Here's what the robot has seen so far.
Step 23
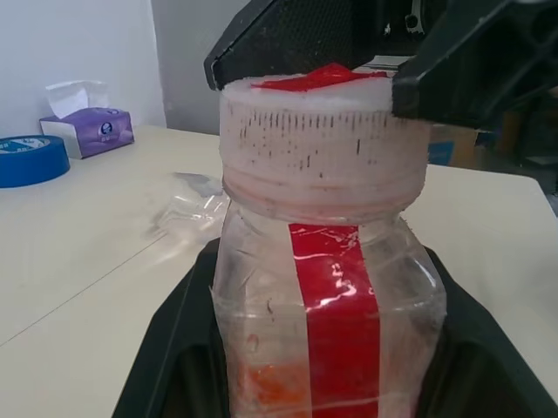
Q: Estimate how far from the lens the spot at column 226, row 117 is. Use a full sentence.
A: The distance from the camera to the spot at column 226, row 117 is 6.1 cm.
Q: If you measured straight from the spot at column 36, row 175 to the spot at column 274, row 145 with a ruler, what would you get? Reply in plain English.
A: Straight-line distance, the spot at column 36, row 175 to the spot at column 274, row 145: 54.3 cm.
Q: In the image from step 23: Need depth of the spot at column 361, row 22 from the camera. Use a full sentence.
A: The distance from the camera to the spot at column 361, row 22 is 9.6 cm.
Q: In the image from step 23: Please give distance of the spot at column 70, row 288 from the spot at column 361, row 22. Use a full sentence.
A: Measured point to point, the spot at column 70, row 288 and the spot at column 361, row 22 are 29.3 cm apart.
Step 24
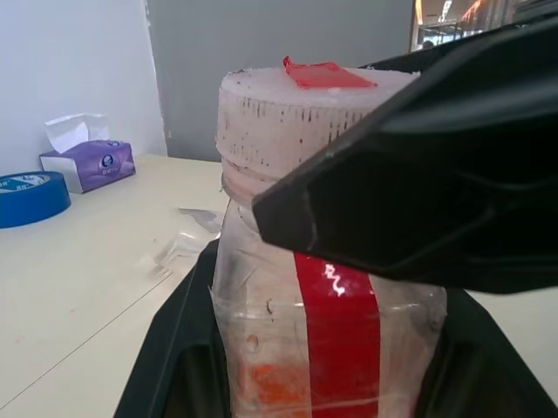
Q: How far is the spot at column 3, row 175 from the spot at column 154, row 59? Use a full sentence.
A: The spot at column 154, row 59 lies at a distance from the spot at column 3, row 175 of about 40.6 cm.
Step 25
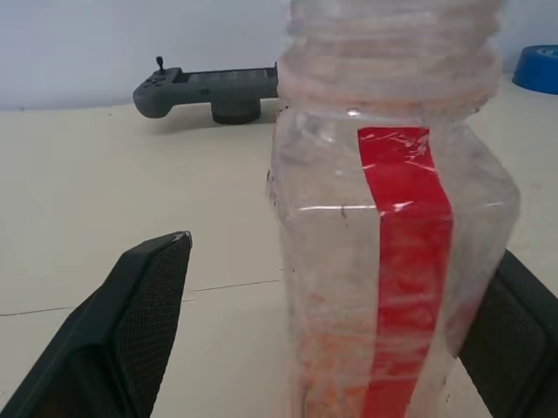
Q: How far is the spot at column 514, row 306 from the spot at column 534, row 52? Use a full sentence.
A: The distance separating the spot at column 514, row 306 and the spot at column 534, row 52 is roughly 59.0 cm.
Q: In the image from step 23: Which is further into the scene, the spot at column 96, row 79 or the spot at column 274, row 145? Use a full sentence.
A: Between the spot at column 96, row 79 and the spot at column 274, row 145, the greater distance from the camera belongs to the spot at column 96, row 79.
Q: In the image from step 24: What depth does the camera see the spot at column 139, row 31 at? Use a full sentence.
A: The depth at the spot at column 139, row 31 is 74.8 cm.
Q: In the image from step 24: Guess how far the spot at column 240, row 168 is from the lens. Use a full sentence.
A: Along the camera's viewing axis, the spot at column 240, row 168 is 6.1 cm out.
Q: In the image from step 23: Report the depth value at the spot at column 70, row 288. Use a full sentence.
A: The camera is separated from the spot at column 70, row 288 by 28.0 cm.
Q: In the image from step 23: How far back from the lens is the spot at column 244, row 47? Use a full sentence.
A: The depth of the spot at column 244, row 47 is 7.6 cm.
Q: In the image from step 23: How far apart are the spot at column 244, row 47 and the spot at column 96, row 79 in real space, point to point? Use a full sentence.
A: A string stretched from the spot at column 244, row 47 to the spot at column 96, row 79 would measure 72.4 cm.
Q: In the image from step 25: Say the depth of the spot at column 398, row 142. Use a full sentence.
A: Relative to the camera, the spot at column 398, row 142 sits at a depth of 7.1 cm.
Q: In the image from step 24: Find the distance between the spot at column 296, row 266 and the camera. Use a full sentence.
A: Measured from the camera, the spot at column 296, row 266 is 6.2 cm away.
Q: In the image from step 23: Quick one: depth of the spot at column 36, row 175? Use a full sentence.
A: In camera coordinates, the spot at column 36, row 175 has a depth of 47.7 cm.
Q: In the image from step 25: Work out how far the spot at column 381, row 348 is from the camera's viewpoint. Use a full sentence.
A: From the lens, the spot at column 381, row 348 is about 7.0 cm away.
